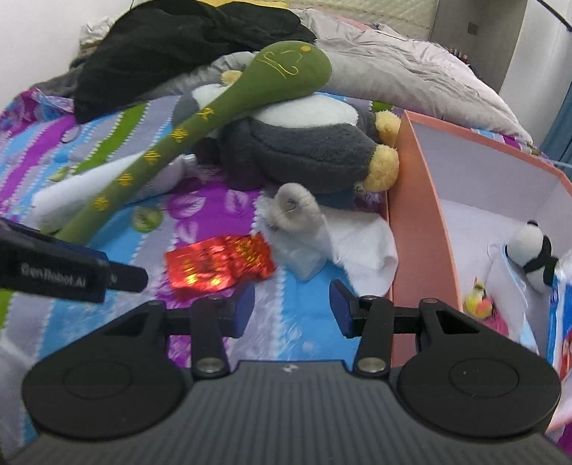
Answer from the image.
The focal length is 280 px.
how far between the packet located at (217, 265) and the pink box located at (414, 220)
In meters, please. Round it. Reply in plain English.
Measured in 3D, the distance from the packet located at (217, 265) to the pink box located at (414, 220) is 0.18 meters.
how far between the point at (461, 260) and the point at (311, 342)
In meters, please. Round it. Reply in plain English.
Measured in 3D, the distance from the point at (461, 260) to the point at (311, 342) is 0.21 meters.
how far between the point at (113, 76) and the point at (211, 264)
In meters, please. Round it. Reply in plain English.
Measured in 3D, the distance from the point at (113, 76) to the point at (211, 264) is 0.46 meters.
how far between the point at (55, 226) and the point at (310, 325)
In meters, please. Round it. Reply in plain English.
Measured in 3D, the distance from the point at (55, 226) to the point at (310, 325) is 0.33 meters.
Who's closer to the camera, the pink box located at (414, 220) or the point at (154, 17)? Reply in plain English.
Weighing the pink box located at (414, 220) against the point at (154, 17) for camera distance, the nearer is the pink box located at (414, 220).
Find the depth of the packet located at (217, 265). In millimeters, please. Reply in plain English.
The distance from the camera to the packet located at (217, 265) is 254 millimeters.
